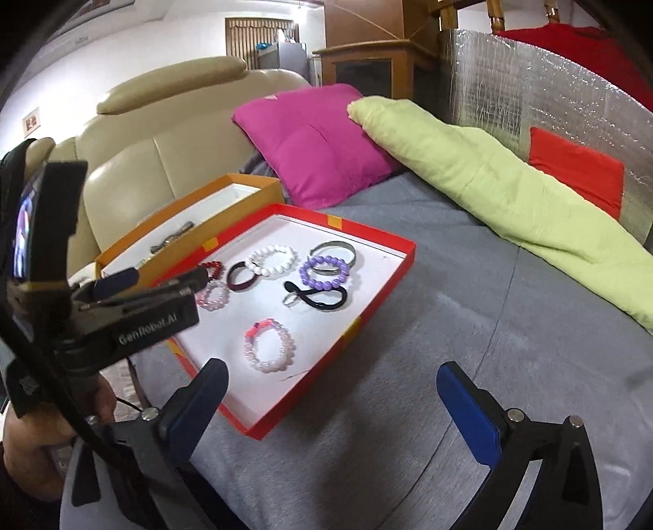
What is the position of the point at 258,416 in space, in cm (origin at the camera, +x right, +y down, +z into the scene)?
(-6.1, 10.9, 18.6)

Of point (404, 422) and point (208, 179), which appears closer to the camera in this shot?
point (404, 422)

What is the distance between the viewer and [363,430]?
175mm

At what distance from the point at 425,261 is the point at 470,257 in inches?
3.00

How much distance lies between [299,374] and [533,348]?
25.4 centimetres

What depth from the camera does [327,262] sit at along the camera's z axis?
304mm

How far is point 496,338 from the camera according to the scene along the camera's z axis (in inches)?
8.89

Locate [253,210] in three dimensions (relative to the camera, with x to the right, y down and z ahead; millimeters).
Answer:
(-130, -129, 395)

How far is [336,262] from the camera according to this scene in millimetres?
297

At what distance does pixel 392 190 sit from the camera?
18.36 inches

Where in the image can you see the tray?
(366,300)

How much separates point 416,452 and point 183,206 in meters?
0.569

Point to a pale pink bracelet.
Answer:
(268, 347)

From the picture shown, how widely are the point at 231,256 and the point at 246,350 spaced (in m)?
0.178

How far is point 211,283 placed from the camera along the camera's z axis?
31.1 centimetres

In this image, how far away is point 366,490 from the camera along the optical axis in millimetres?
138

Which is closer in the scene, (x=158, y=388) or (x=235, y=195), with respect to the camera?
(x=158, y=388)

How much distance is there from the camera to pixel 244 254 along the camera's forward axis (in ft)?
1.160

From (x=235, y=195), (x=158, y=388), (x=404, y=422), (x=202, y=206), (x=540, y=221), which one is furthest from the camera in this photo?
(x=235, y=195)
